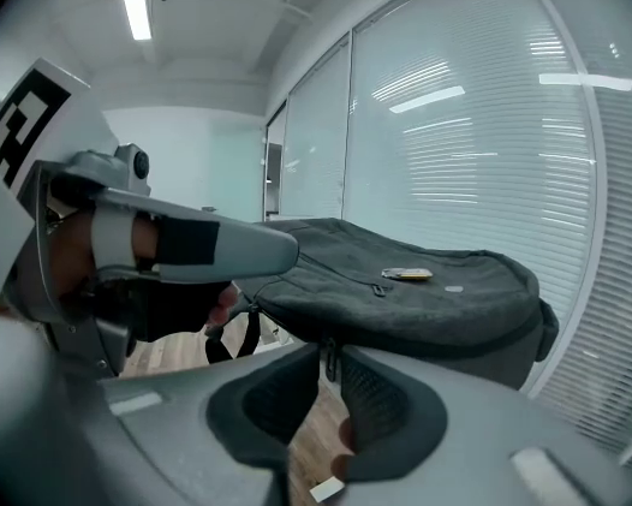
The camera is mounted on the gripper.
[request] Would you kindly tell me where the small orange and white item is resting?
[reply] It is resting on top of the dark grey backpack.
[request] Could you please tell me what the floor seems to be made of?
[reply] Wood or wood-look flooring
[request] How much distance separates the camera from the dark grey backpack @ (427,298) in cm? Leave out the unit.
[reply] 15.9
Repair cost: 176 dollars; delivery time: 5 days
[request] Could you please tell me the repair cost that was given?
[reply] 176 dollars
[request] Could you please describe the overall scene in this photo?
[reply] A dark grey backpack lies in an indoor room beside large glass panels with blinds, with a small orange and white item on top of it. Gripper jaws are visible in the foreground, and another hand-held gripper device is on the left. The floor looks like wood, and there is a bright light on the white ceiling.
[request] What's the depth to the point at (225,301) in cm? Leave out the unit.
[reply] 11.2
